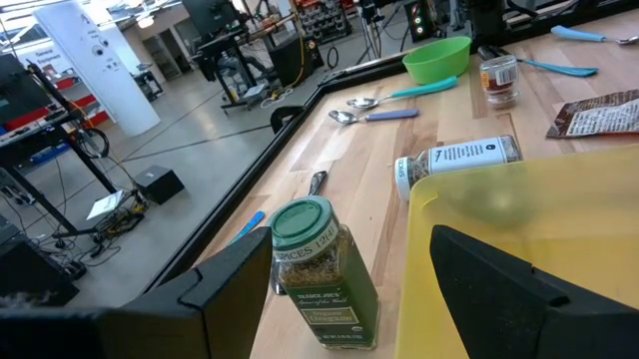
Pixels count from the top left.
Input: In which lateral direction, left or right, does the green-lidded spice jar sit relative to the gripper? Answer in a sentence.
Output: From the hand's current position, the green-lidded spice jar is to the left.
